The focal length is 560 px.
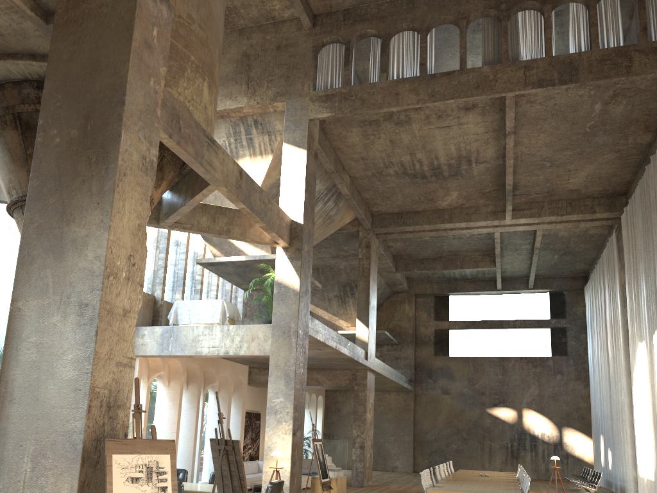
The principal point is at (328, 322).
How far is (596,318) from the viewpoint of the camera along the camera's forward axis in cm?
2260

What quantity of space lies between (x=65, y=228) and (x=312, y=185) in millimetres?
8275

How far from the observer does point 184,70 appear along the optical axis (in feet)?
28.5

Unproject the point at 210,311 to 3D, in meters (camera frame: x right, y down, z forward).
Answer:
(-2.93, -0.29, 14.01)

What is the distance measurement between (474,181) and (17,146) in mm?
12778

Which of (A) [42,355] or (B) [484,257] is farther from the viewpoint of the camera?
(B) [484,257]

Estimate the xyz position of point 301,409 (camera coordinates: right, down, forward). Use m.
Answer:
(-0.58, 1.88, 12.26)

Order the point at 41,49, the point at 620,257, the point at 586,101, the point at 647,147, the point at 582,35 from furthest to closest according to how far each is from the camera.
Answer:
the point at 620,257 > the point at 647,147 > the point at 586,101 > the point at 582,35 > the point at 41,49

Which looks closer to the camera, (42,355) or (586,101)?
(42,355)

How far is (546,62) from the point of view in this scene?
11.6 m

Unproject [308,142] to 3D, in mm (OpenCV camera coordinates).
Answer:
(-466, -4143, 12988)

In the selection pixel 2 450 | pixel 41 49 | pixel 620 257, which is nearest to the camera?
pixel 2 450

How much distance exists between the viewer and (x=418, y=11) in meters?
12.8

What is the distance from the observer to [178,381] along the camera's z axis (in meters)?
15.5

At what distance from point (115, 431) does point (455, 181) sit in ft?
46.7

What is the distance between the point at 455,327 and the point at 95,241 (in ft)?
78.6

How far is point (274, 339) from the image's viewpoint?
481 inches

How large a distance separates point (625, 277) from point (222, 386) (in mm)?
13395

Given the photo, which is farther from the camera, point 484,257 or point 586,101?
point 484,257

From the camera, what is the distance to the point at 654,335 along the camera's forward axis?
13995 mm

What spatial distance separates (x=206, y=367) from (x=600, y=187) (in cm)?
1312

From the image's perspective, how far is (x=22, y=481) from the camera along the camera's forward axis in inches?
204

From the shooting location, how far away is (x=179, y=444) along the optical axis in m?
16.2
